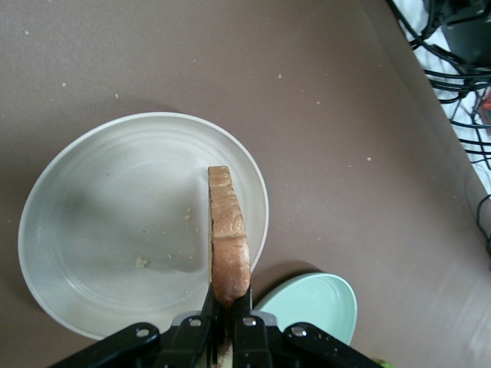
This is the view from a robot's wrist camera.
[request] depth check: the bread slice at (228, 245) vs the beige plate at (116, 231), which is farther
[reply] Probably the beige plate.
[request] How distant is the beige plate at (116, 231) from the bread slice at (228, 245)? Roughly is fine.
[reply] 15 centimeters
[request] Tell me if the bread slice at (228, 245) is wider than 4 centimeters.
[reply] Nope.
